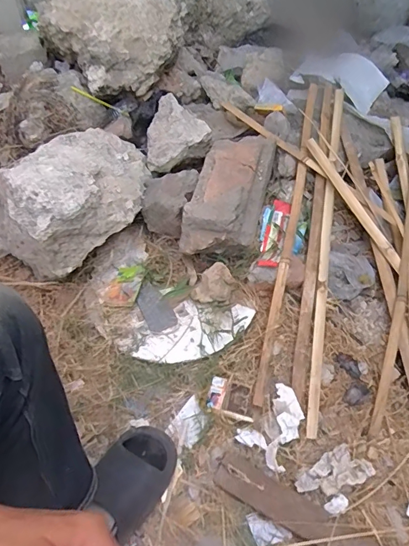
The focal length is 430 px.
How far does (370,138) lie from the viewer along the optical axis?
1.129 m

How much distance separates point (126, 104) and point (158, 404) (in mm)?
775

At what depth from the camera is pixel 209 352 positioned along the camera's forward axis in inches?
34.82

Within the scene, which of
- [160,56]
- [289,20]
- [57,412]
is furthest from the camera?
[289,20]

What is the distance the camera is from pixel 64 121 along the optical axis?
3.548 ft

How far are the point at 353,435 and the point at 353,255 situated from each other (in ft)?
1.284

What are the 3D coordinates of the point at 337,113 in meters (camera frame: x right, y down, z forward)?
(0.369, -0.443, 1.142)

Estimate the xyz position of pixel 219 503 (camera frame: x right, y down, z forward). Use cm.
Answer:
(2.7, 38.0, 75.4)

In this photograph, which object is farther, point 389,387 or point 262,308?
point 262,308

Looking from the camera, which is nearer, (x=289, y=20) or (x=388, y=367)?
(x=388, y=367)

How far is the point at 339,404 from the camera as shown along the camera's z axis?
2.745ft

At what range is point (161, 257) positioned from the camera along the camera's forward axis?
0.977 metres

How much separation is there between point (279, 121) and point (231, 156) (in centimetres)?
21.3

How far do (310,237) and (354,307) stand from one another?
18.4 cm

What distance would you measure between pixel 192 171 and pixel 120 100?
1.134 ft

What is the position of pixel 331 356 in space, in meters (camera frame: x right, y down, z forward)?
(0.262, 0.169, 0.886)

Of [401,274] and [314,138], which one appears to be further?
[314,138]

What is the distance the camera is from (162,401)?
0.855 m

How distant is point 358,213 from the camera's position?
1.002 meters

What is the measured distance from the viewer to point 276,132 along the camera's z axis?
1.075 meters

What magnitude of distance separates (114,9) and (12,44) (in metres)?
0.377

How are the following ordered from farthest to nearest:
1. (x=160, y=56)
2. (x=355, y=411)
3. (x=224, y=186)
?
(x=160, y=56) > (x=224, y=186) > (x=355, y=411)

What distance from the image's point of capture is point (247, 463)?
2.590 ft
